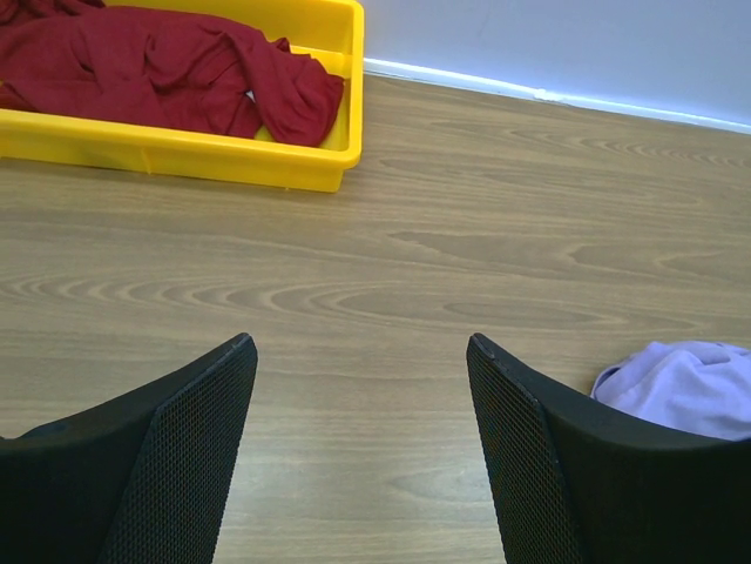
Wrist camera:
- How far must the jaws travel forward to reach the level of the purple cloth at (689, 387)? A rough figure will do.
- Close to 8 centimeters.
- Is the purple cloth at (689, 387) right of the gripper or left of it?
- right
